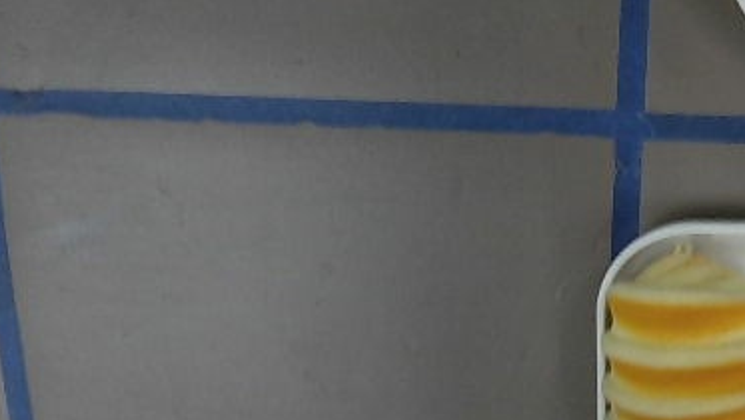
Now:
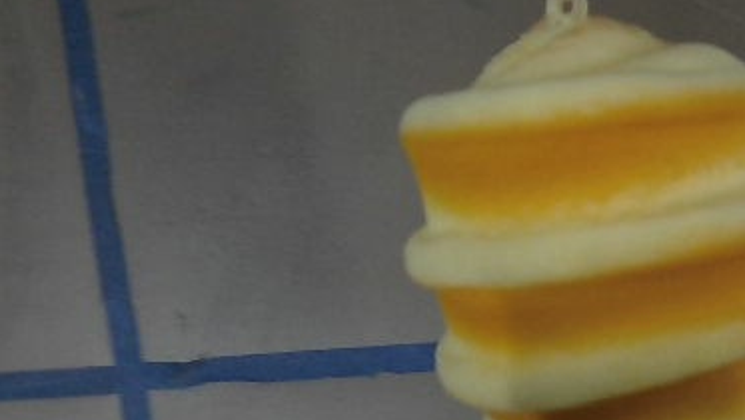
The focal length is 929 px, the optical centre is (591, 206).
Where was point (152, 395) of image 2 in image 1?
out of view
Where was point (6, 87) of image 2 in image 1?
out of view
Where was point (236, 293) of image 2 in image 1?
[74, 29]
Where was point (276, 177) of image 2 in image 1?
out of view
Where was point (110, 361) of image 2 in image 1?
out of view
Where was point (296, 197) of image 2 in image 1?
out of view
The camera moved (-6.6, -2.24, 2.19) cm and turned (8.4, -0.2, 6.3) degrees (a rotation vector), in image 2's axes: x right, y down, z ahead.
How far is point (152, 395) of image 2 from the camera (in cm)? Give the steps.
Same point in image 1: out of view, so can't triangulate
Depth by eye: about 31.4 cm
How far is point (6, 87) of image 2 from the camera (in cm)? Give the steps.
Same point in image 1: out of view, so can't triangulate
Depth by eye: about 30.3 cm
